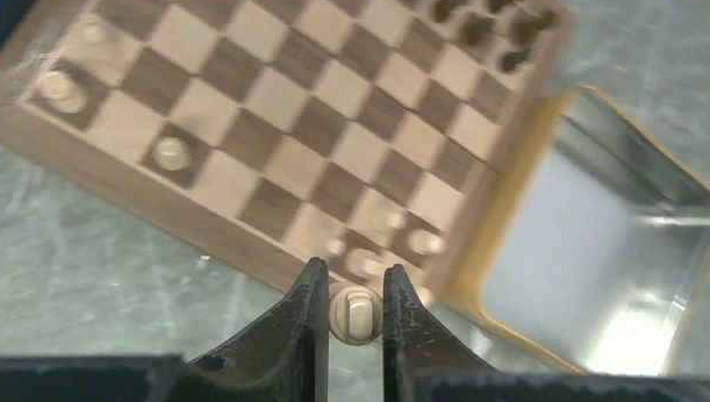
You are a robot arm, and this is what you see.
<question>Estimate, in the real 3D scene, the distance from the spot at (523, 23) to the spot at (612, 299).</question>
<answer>approximately 24.0 centimeters</answer>
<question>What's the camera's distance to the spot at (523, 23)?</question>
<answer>approximately 35.6 centimeters</answer>
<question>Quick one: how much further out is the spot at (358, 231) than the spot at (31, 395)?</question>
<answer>approximately 28.8 centimeters</answer>
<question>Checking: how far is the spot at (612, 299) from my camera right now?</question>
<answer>approximately 41.2 centimeters</answer>
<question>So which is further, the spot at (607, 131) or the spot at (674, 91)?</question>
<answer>the spot at (674, 91)</answer>
